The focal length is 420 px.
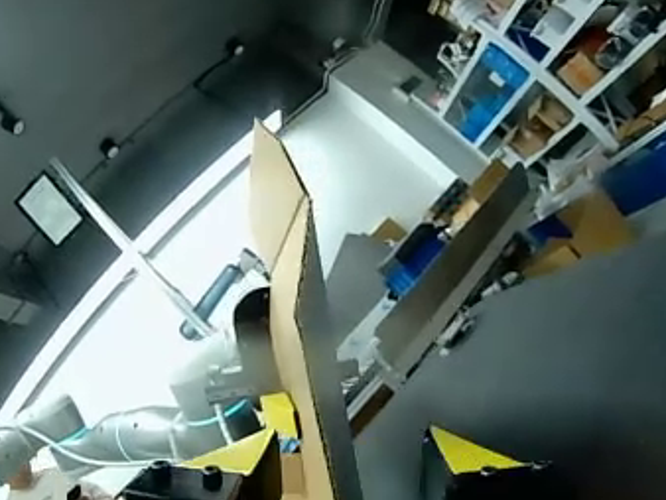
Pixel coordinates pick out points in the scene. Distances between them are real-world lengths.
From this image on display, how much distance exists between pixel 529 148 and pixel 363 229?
1577 millimetres

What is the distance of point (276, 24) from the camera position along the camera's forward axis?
377.8 cm

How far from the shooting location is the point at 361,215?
368.0 cm

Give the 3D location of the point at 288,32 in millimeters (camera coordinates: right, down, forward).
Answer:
(-488, -2310, 3954)

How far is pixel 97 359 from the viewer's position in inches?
124.55

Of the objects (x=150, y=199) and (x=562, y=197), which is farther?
(x=150, y=199)

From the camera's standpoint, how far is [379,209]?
369.6cm

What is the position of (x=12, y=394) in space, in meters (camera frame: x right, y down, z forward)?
(-3.010, 1.240, 2.828)

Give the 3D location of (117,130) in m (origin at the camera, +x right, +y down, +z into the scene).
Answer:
(-1.907, -1.085, 3.222)

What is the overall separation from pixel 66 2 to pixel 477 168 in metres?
3.482

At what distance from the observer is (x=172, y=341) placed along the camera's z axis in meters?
3.224

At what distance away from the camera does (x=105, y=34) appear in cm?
227.7

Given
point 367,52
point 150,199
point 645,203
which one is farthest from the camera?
point 367,52

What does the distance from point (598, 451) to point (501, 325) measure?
0.384 m

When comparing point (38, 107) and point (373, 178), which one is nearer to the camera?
point (38, 107)

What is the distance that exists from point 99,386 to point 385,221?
2.961 meters

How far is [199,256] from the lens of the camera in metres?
3.472

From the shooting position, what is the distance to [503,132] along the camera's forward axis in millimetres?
3342

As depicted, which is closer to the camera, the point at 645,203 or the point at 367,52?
the point at 645,203

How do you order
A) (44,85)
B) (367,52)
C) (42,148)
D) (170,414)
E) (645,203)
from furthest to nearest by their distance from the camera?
(367,52)
(42,148)
(44,85)
(645,203)
(170,414)

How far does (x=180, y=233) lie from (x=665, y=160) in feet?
11.921

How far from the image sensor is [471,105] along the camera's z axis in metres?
3.354

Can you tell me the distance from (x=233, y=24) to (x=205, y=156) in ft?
4.125
